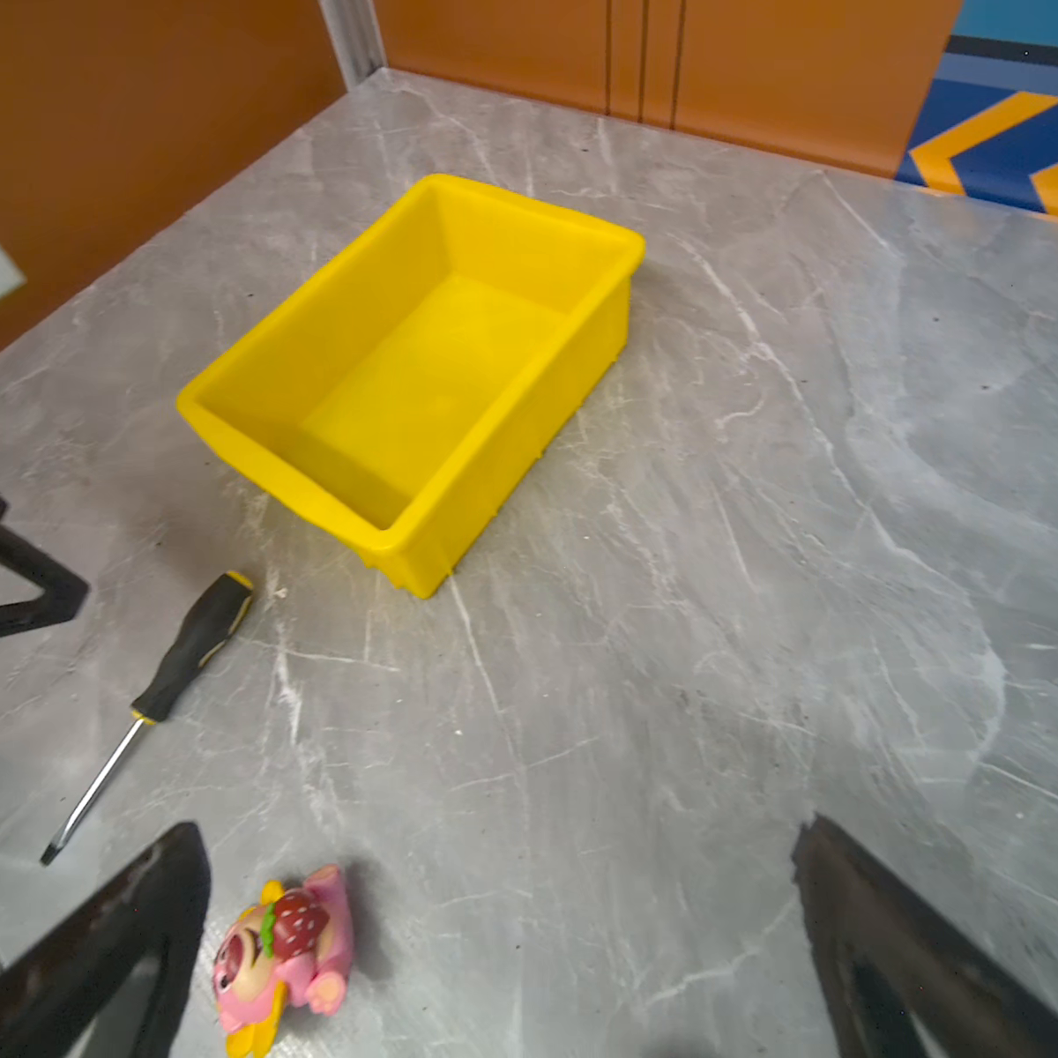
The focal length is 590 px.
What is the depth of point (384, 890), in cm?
26.6
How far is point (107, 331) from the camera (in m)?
0.525
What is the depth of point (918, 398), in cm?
35.8
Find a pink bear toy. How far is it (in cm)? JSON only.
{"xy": [283, 957], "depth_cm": 22.2}
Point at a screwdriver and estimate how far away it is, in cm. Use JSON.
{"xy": [218, 611], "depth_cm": 32.9}
